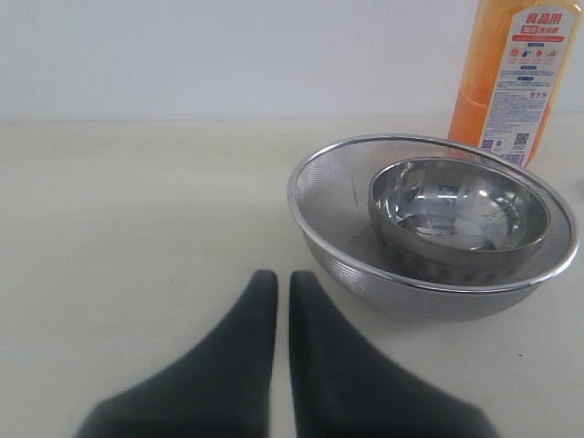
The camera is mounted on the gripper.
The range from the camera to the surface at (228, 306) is 360 millimeters.
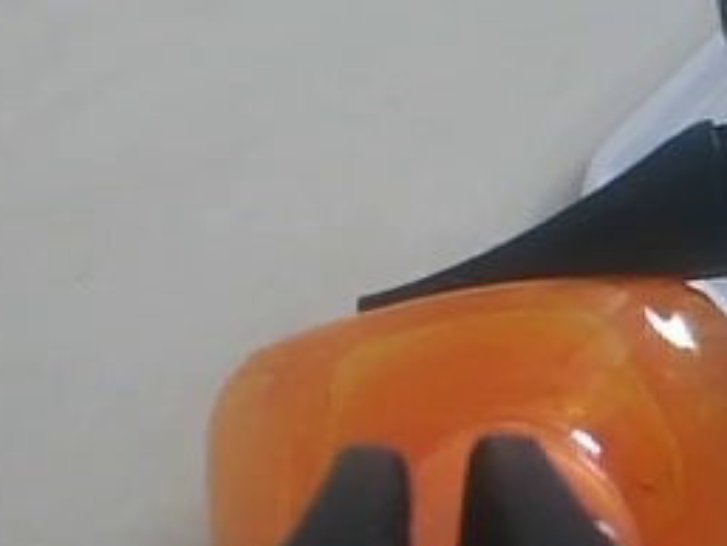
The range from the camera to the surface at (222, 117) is 505 millimeters.
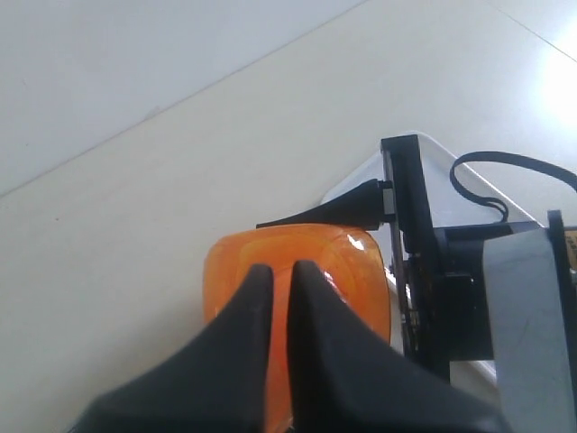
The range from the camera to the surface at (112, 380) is 366 millimeters.
